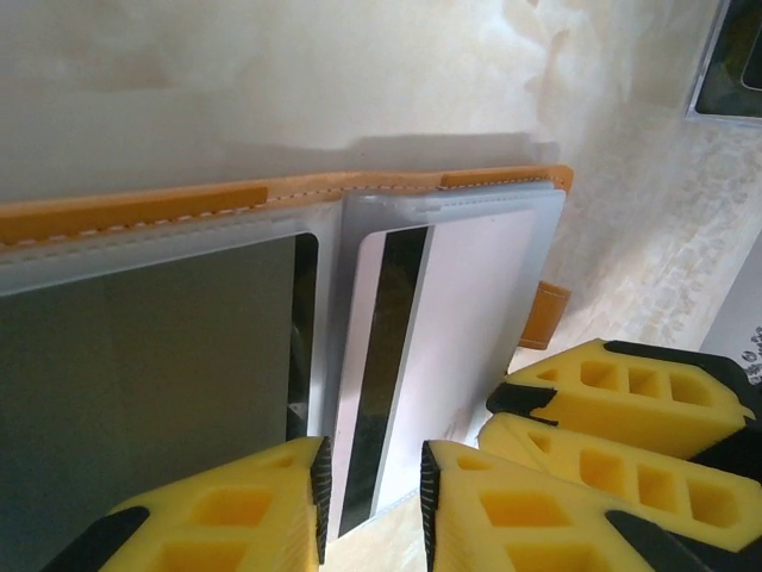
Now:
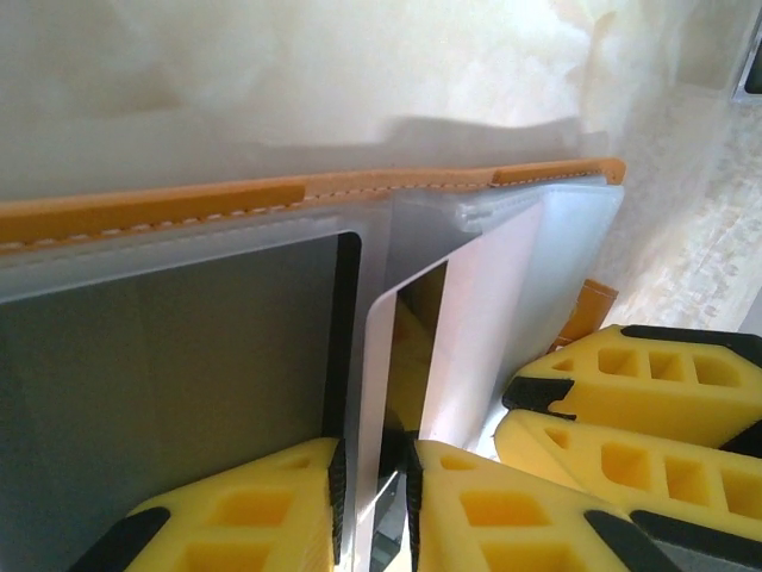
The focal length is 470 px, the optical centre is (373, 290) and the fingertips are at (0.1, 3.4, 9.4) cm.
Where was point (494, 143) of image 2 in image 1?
[456, 145]
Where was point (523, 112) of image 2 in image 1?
[483, 118]
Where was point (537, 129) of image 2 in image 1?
[496, 135]
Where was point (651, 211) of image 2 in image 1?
[610, 220]
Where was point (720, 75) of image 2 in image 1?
[673, 95]
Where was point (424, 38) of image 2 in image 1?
[392, 41]
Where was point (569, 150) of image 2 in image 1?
[526, 158]
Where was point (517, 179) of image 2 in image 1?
[465, 182]
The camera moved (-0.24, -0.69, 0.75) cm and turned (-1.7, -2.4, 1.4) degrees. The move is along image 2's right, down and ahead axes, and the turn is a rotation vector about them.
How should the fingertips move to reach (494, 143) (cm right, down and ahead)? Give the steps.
Same point in image 1: (456, 145)
Lens distortion: small
Without the rotation = (456, 145) rotated by (1.7, 2.4, -1.4) degrees = (474, 126)
Shift in x = 474 − 494 = -20 px
Pixels from centre = 474 − 373 = 101 px
Depth = (focal length × move right − pixels from centre × move ahead) ÷ shift = (470 × (-0.24) − 101 × 0.75) ÷ (-20) = (-112.8 − 75.75) ÷ (-20) = -188.55 ÷ (-20) = 9.4 cm
Right of the camera = (x − centre x) × depth ÷ focal length = (494 − 373) × 9.4 ÷ 470 = 2.4 cm
Down from the camera = (y − centre y) × depth ÷ focal length = (143 − 290) × 9.4 ÷ 470 = -2.9 cm
Offset = (right, down, depth) − fingertips = (2.4, -2.9, 9.4) − (0.1, 3.4, 9.4) = (2.3, -6.3, 0.0) cm
Would the fingertips close on that exact spot? no
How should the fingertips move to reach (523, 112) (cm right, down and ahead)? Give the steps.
Same point in image 1: (483, 118)
Lens distortion: small
Without the rotation = (483, 118) rotated by (1.7, 2.4, -1.4) degrees = (501, 97)
Shift in x = 501 − 523 = -22 px
Pixels from centre = 501 − 373 = 128 px
Depth = (focal length × move right − pixels from centre × move ahead) ÷ shift = (470 × (-0.24) − 128 × 0.75) ÷ (-22) = (-112.8 − 96) ÷ (-22) = -208.8 ÷ (-22) = 9.5 cm
Right of the camera = (x − centre x) × depth ÷ focal length = (523 − 373) × 9.5 ÷ 470 = 3.0 cm
Down from the camera = (y − centre y) × depth ÷ focal length = (112 − 290) × 9.5 ÷ 470 = -3.6 cm
Offset = (right, down, depth) − fingertips = (3.0, -3.6, 9.5) − (0.1, 3.4, 9.4) = (2.9, -7.0, 0.1) cm
Would the fingertips close on that exact spot? no
